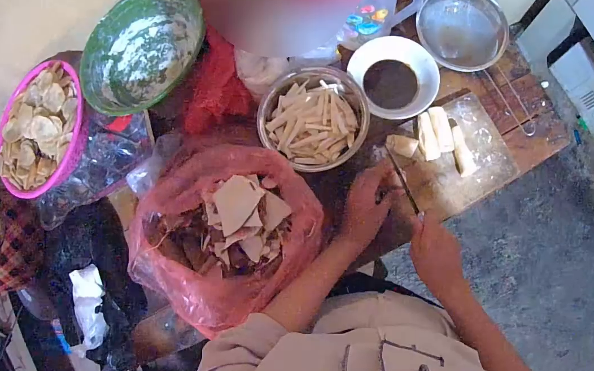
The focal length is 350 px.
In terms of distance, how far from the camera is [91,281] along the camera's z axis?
1.730 ft

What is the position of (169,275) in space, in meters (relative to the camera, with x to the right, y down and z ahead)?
(-0.212, 0.144, 0.530)

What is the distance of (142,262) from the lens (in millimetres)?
535

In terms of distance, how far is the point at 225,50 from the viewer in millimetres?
539

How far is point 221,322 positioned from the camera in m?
0.516

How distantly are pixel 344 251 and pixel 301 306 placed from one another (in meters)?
0.102

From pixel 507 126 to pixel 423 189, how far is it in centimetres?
21.7

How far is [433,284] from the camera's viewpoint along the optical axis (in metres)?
0.426

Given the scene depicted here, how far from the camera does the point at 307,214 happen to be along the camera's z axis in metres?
0.503

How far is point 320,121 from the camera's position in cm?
54.8

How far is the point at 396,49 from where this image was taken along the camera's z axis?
0.567 meters

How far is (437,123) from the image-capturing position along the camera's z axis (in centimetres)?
54.3

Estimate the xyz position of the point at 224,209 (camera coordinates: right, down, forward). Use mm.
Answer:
(-107, 35, 502)

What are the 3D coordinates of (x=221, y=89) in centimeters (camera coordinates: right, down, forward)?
(-12.9, -15.6, 55.6)
